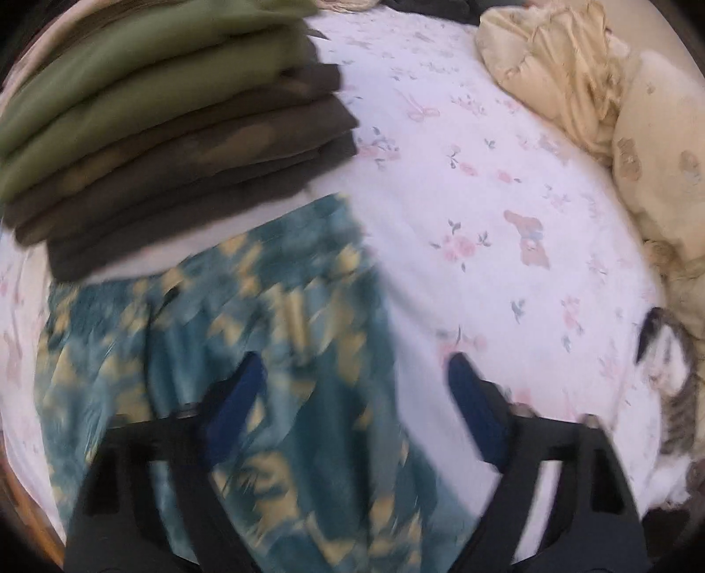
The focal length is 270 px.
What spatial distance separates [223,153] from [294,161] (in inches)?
2.28

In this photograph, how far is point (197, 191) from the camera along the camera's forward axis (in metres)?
0.174

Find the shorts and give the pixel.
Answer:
(265,353)

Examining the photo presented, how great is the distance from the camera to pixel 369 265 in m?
0.177

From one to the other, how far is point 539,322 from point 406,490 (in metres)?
0.174

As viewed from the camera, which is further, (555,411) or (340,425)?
(555,411)

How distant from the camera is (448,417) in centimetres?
16.7

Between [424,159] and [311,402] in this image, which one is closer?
[311,402]

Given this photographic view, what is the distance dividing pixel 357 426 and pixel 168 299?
14.9cm

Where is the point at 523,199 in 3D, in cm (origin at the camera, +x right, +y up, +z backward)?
(18.2, 8.9, -24.1)

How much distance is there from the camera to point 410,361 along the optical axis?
17.8 cm

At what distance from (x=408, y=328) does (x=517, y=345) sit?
0.097m

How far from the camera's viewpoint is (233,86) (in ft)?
0.385

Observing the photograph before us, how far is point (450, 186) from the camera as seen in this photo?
22.9cm

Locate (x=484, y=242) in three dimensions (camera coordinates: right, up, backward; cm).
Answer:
(11.3, 3.5, -21.4)

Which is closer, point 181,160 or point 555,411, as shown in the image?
point 181,160

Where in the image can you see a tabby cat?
(679, 397)

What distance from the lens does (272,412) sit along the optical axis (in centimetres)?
14.3

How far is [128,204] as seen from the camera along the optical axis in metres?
0.146
